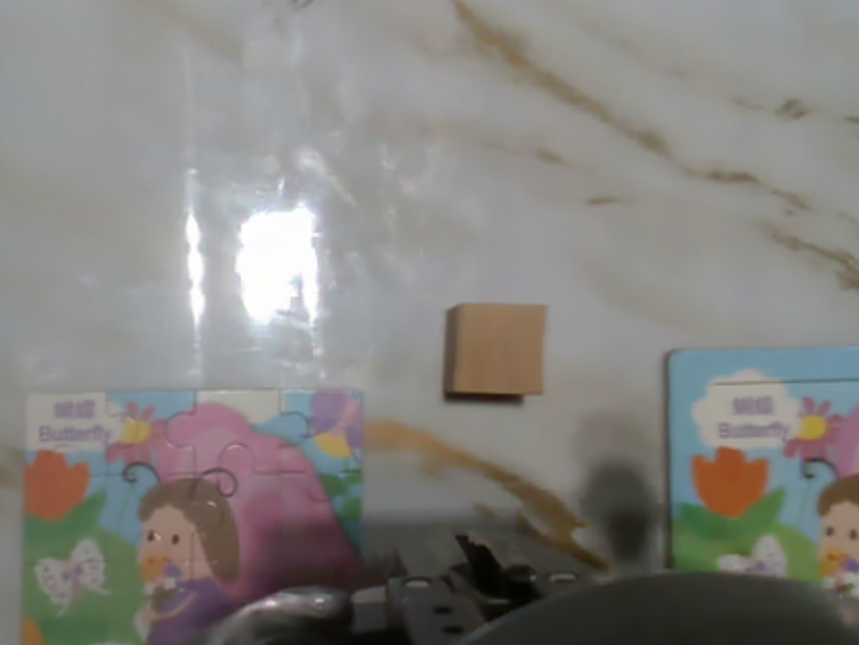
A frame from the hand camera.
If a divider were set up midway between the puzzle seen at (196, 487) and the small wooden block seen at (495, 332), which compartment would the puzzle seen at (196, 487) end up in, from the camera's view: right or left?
left
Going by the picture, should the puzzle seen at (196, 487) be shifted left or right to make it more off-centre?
left
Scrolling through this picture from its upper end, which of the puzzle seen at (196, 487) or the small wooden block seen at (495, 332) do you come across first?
the small wooden block
